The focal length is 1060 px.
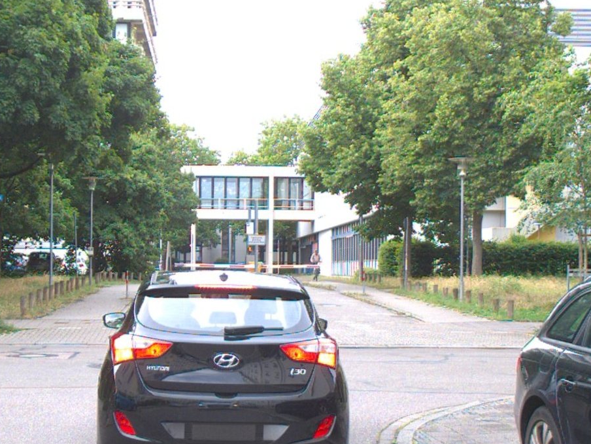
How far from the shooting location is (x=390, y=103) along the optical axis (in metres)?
41.6

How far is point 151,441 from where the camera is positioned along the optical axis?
6.74 metres

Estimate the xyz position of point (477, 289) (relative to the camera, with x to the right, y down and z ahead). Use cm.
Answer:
(602, 216, 3561)

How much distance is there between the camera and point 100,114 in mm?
30249

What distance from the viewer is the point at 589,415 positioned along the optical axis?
5.88 m

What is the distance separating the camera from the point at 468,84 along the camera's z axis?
134 feet

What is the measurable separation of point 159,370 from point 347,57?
45.3 metres

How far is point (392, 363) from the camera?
667 inches

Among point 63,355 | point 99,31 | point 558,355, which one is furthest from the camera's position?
point 99,31

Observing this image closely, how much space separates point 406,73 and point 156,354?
1671 inches

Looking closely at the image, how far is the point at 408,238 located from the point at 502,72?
11106 mm

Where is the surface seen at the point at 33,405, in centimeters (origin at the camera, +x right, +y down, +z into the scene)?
(-286, 191, 1133)

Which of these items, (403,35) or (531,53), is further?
(403,35)

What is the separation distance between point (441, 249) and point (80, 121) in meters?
28.9

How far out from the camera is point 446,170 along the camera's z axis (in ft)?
136

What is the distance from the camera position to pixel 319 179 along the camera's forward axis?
2035 inches

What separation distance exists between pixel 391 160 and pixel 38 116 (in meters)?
18.2

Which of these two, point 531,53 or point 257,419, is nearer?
point 257,419

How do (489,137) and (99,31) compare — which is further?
(489,137)

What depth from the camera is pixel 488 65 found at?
4082cm

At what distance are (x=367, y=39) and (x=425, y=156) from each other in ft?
37.5

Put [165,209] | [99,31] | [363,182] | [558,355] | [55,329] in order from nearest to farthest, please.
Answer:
[558,355], [55,329], [99,31], [363,182], [165,209]

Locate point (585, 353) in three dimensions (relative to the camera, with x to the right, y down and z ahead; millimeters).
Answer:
(1609, 701, 6008)
